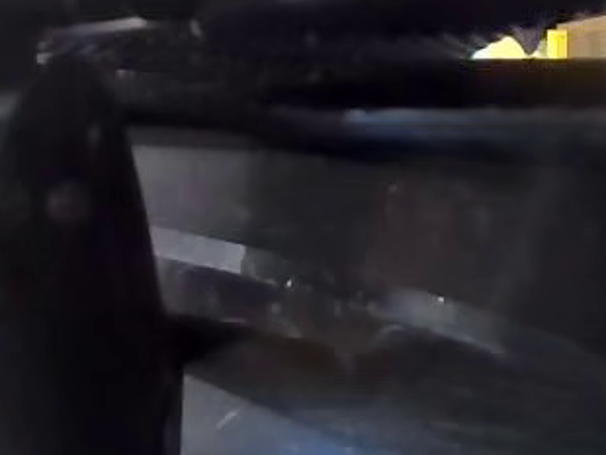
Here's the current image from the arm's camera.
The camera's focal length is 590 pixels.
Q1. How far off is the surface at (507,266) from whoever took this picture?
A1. ~6.8 centimetres

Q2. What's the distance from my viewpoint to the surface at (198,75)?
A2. ~6.9 centimetres

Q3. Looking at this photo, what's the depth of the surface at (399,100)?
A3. ~6.7 centimetres

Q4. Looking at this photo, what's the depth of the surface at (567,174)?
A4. ~6.5 centimetres

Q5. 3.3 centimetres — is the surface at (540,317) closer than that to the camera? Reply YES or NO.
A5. NO

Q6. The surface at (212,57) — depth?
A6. ~6.7 centimetres

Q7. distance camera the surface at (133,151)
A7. ~7.0 centimetres

